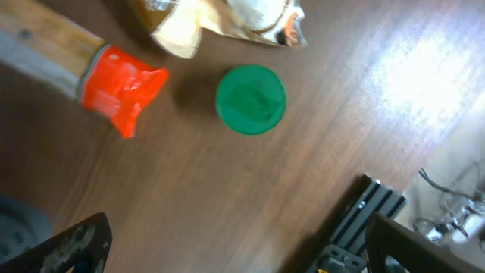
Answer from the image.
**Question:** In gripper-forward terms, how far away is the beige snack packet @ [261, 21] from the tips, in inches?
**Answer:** 8.1 in

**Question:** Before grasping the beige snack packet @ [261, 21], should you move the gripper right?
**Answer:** yes

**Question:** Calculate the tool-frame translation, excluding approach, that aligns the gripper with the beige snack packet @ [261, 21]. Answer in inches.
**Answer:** 0.8 in right and 2.9 in up

